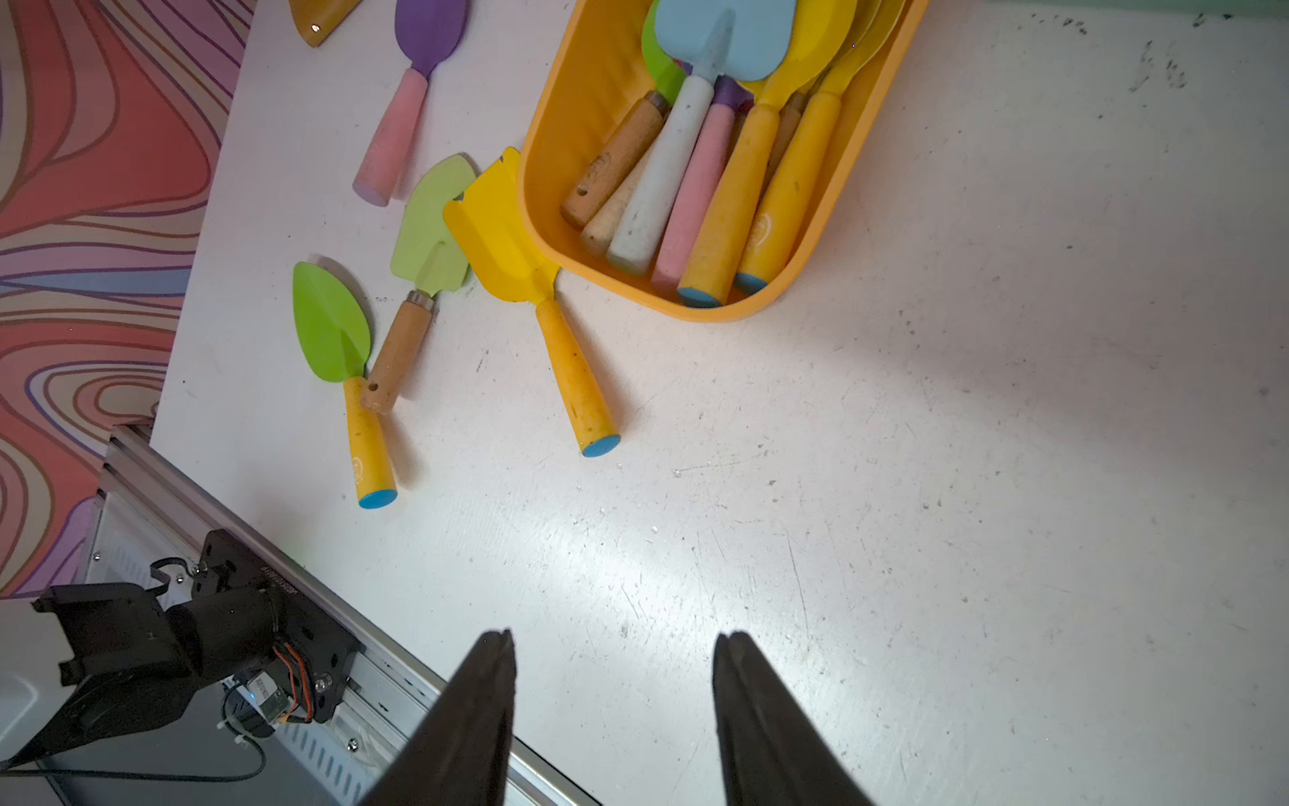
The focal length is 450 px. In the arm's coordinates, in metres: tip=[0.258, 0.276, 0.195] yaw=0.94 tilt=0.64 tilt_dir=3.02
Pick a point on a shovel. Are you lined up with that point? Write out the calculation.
Shovel: at (512, 270)
Spot straight below the gripper: (730, 520)
Offset right in the picture ~ -0.153 m
Offset up in the picture ~ 0.158 m
Picture right, in the arm's axes = (cos(yaw), sin(yaw)) = (cos(0.94), sin(0.94)) = (0.590, 0.808)
Picture up, in the arm's axes = (-sin(yaw), cos(yaw)) = (-0.808, 0.590)
Move = offset right * picture right + offset up * picture up = -0.153 * (0.590, 0.808) + 0.158 * (-0.808, 0.590) = (-0.218, -0.030) m
New position = tip + move = (0.258, 0.276) + (-0.218, -0.030) = (0.040, 0.246) m
Length of the move = sqrt((-0.218)**2 + (-0.030)**2) = 0.220 m
Lined up (within 0.02 m)? 0.220 >= 0.02, so no
